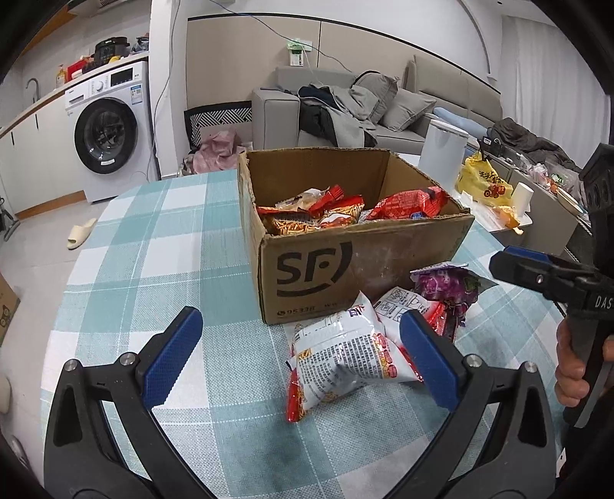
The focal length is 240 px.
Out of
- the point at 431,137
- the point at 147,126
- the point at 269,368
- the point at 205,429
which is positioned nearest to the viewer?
the point at 205,429

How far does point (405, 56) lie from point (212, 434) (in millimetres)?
2862

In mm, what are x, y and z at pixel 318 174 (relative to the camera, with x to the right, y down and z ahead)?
(27, -99, 341)

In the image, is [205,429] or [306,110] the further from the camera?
[306,110]

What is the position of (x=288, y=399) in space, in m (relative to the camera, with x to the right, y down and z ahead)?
(-0.011, 0.144, 0.180)

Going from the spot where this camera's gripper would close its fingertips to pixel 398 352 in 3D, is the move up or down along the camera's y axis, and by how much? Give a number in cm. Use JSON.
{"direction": "down", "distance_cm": 4.6}

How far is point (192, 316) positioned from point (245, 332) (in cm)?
14.9

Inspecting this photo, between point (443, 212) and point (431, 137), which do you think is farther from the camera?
point (431, 137)

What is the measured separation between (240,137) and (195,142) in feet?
1.417

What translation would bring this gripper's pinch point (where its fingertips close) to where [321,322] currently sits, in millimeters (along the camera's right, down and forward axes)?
(16, 29, 47)

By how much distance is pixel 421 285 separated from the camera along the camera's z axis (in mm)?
224

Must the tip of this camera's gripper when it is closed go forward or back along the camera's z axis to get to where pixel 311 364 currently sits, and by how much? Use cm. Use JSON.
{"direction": "forward", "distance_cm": 3.2}

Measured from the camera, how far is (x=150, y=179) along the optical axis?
1527 mm

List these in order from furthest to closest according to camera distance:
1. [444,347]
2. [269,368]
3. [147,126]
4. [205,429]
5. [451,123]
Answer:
[451,123], [147,126], [269,368], [205,429], [444,347]

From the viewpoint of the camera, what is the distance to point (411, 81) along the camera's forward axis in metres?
1.736

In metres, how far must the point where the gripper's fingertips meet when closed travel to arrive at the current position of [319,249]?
0.058

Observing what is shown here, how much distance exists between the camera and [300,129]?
4.700 ft

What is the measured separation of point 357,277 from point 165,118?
1754mm

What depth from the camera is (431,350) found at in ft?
0.249

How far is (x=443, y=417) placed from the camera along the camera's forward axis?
0.154m

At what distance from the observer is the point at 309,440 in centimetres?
14.9

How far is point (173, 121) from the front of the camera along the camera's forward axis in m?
1.405

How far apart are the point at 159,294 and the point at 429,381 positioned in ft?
0.973

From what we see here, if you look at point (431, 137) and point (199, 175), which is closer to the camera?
point (199, 175)

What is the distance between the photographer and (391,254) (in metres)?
0.209

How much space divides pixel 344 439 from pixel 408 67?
268.5 cm

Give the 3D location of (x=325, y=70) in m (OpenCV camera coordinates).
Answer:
(0.218, -1.493, 1.674)
